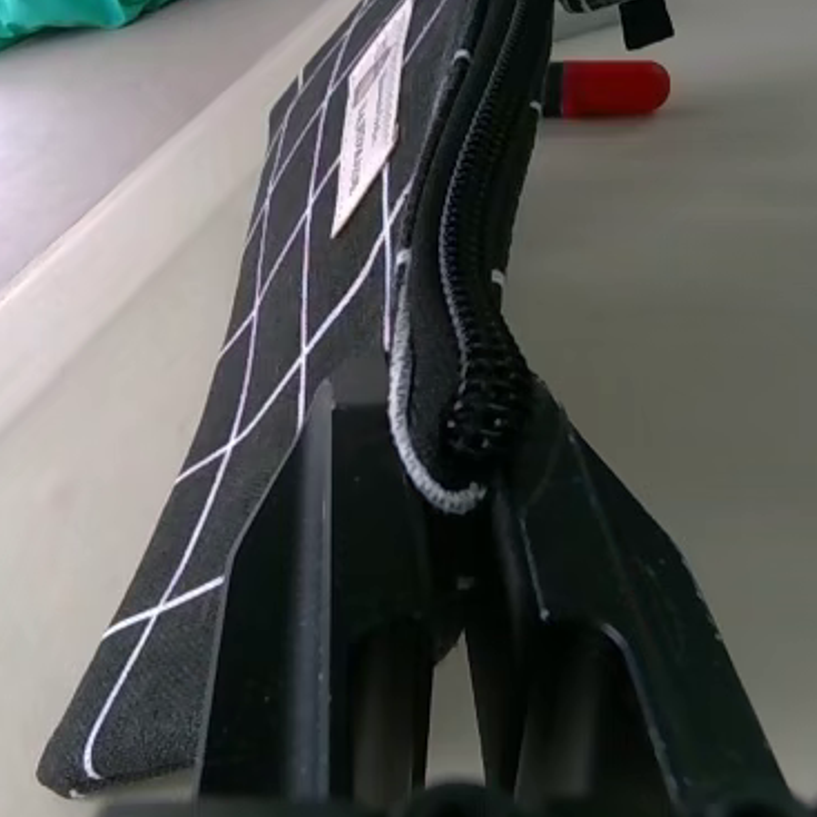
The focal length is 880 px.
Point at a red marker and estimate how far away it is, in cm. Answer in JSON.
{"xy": [588, 85], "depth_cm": 25.6}
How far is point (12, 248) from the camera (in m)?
0.281
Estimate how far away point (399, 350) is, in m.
0.080
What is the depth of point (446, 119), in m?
0.111
